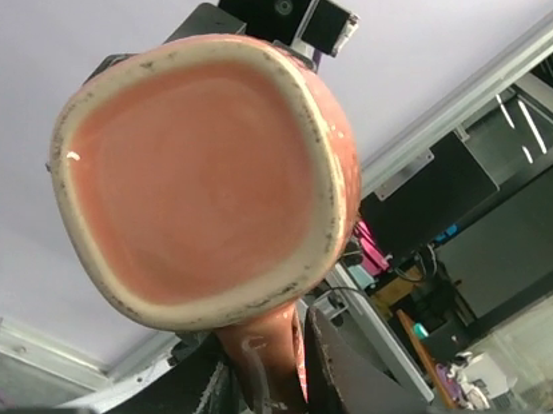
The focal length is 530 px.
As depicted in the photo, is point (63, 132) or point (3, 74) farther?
point (3, 74)

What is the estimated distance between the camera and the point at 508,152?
4.776 m

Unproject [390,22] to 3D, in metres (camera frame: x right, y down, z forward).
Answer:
(0.136, -0.219, 0.641)

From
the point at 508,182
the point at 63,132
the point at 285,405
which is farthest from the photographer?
the point at 508,182

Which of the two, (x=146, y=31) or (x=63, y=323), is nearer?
(x=146, y=31)

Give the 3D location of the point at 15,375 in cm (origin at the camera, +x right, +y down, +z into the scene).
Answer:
(-37.1, 23.9, 72.6)

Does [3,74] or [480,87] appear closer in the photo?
[3,74]

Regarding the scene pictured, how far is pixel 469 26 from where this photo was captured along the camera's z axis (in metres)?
0.668

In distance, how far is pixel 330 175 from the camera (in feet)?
0.268

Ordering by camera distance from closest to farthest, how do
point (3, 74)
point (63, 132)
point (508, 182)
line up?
point (63, 132) → point (3, 74) → point (508, 182)

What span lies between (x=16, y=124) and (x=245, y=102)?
2.013 feet

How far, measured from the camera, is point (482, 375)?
3541 millimetres

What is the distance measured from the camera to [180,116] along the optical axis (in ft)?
0.268

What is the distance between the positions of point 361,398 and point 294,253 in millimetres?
25

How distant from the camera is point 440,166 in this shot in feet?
2.759

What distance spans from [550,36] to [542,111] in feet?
14.567

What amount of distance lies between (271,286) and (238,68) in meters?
0.033

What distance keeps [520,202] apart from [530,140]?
2.016ft

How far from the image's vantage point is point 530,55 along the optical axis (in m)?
0.698

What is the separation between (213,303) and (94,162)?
0.029 m

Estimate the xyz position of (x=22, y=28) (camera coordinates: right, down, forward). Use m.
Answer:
(-0.263, -0.184, 0.559)

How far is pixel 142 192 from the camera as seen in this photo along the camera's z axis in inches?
3.27

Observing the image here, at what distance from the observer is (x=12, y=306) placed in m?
0.766
